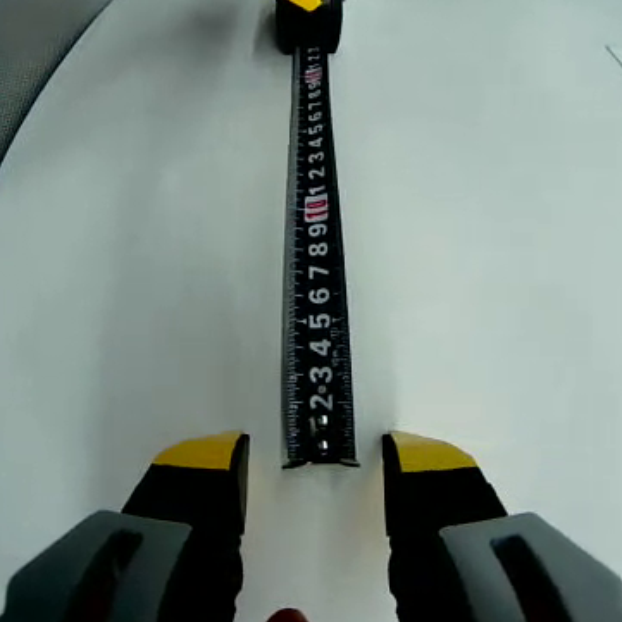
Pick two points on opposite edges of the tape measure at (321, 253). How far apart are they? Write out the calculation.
Actual size ≈ 2.3 cm
Opposite edges: (286, 255), (341, 253)
Apparent size = sqrt((341 - 286)^2 + (255 - 253)^2) = 55 px
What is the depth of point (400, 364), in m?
0.139
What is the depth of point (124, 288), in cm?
16.1
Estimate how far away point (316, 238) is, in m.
0.149
